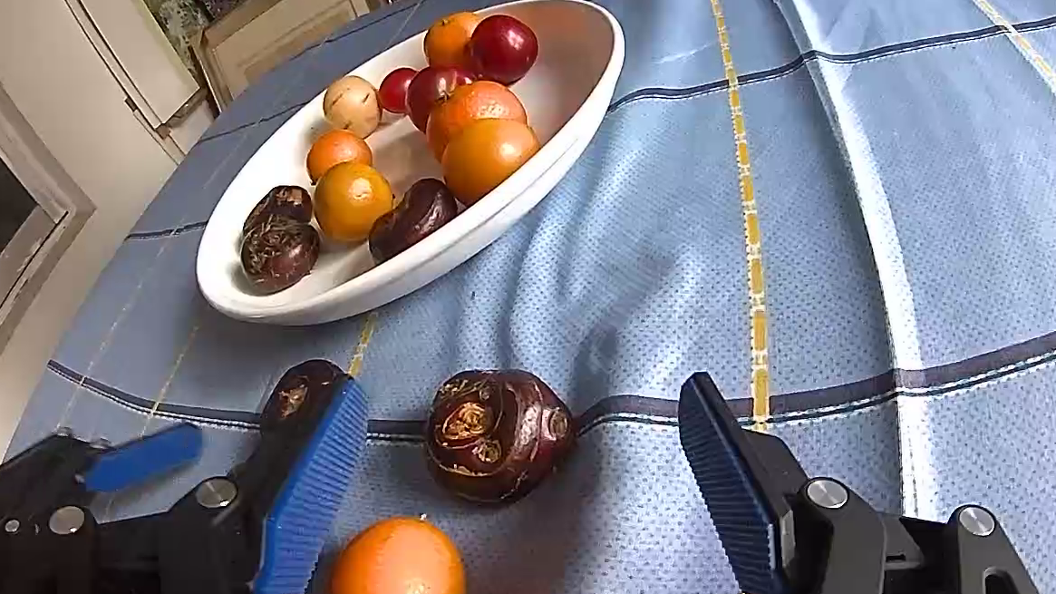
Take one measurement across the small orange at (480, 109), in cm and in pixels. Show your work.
True span ≈ 4.2 cm
Edges: (426, 133), (514, 95)
Span in pixels = √((514 − 426)² + (133 − 95)²) = 96 px
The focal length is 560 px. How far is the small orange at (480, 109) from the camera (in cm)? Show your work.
Distance = focal length × true span ÷ span in pixels = 560 × 4.2 ÷ 96 = 24.5 cm
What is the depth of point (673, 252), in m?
0.187
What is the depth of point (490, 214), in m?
0.186
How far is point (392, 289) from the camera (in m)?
0.197
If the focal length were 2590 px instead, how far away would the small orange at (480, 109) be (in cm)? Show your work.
Distance = focal length × true span ÷ span in pixels = 2590 × 4.2 ÷ 96 = 113.3 cm
